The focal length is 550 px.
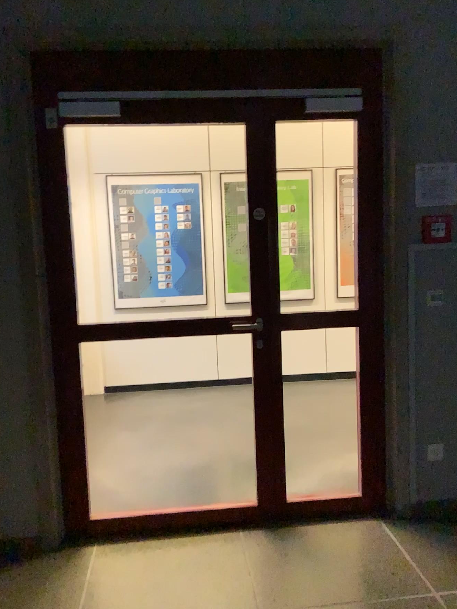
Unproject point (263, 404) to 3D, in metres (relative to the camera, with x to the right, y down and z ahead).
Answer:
(0.18, 0.51, 2.83)

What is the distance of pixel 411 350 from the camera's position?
2.82 meters

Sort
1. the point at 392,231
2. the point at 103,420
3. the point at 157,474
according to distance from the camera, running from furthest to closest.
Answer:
the point at 103,420
the point at 157,474
the point at 392,231

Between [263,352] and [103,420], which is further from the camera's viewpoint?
[103,420]

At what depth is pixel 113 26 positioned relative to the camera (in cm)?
250

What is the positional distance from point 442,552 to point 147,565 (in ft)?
4.47

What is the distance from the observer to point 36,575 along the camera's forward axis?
2513mm

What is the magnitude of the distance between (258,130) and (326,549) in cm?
203

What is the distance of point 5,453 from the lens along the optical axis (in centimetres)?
269

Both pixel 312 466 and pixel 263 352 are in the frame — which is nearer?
pixel 263 352

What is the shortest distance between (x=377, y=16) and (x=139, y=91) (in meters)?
1.20

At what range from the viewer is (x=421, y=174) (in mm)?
2716

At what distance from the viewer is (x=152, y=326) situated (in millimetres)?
2773

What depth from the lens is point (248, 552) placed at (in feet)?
8.65

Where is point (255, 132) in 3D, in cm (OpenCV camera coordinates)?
(13, -83, 265)

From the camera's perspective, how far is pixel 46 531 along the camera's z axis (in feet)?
8.97

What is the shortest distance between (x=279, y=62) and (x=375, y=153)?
64 cm

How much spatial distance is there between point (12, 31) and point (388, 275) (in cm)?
211

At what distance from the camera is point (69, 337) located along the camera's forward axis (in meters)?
2.66

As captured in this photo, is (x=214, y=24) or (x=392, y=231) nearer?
(x=214, y=24)

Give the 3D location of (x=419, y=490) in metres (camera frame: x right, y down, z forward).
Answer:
(1.01, 0.98, 2.92)

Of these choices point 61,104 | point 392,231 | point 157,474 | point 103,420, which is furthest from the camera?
point 103,420

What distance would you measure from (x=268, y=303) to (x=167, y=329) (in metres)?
0.53
